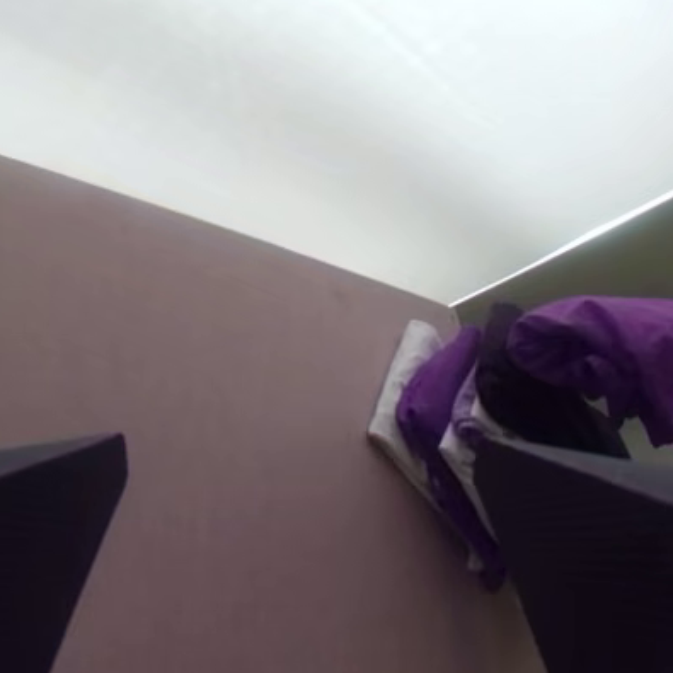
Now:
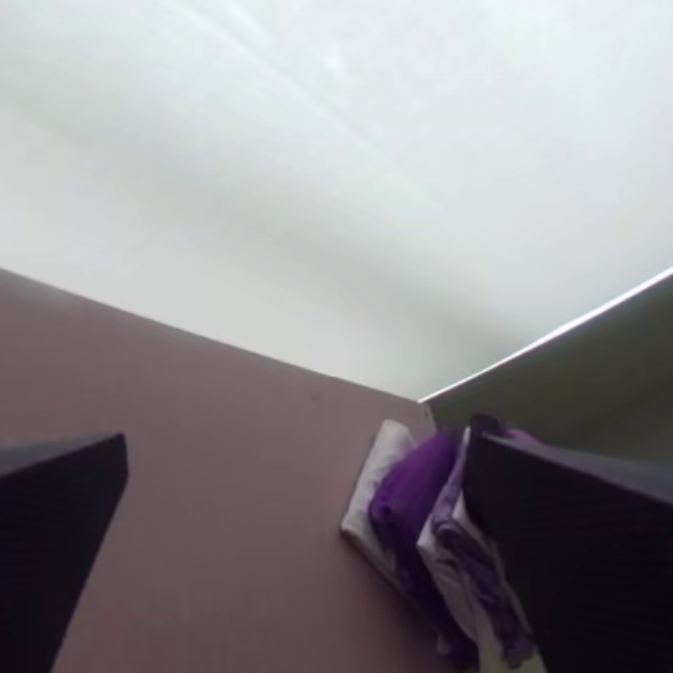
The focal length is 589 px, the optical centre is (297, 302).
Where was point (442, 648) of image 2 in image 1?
[473, 564]
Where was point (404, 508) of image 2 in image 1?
[428, 408]
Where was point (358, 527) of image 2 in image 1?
[386, 431]
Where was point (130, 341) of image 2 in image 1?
[142, 232]
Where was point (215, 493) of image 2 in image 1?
[236, 393]
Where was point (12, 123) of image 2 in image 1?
[11, 10]
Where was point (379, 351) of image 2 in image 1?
[401, 253]
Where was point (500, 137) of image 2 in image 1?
[528, 22]
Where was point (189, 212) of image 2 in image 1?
[203, 99]
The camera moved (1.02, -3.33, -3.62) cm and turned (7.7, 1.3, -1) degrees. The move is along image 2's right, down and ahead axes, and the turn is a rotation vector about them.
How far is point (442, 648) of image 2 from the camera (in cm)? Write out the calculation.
In image 1: (473, 564)
Lens distortion: too large to triangulate
Depth ~ 64.9 cm
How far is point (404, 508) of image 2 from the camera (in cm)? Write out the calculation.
In image 1: (428, 408)
Lens distortion: too large to triangulate
Depth ~ 63.3 cm
